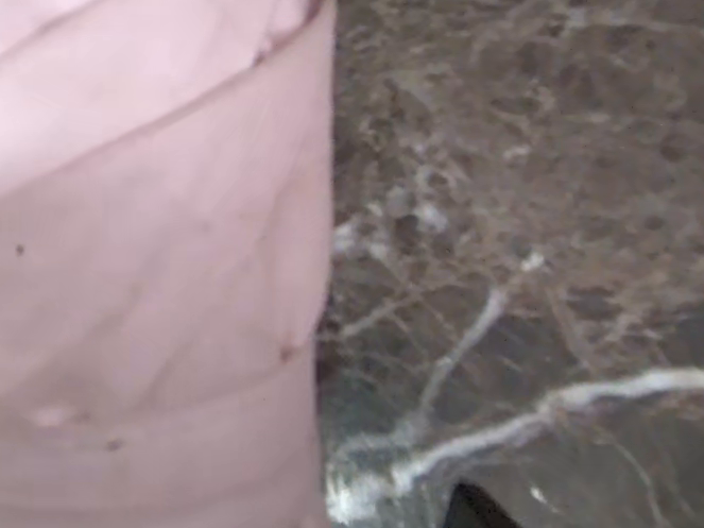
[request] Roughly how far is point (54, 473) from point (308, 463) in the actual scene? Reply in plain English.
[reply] That's roughly 3.4 cm.
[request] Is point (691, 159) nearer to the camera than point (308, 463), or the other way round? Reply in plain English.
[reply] Point (308, 463), I think.
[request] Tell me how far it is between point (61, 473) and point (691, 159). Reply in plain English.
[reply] It's about 12.2 cm.
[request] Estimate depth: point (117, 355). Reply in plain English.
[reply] Approximately 6.9 cm.
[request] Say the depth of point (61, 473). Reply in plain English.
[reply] 6.9 cm.
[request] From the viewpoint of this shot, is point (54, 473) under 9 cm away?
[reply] Yes
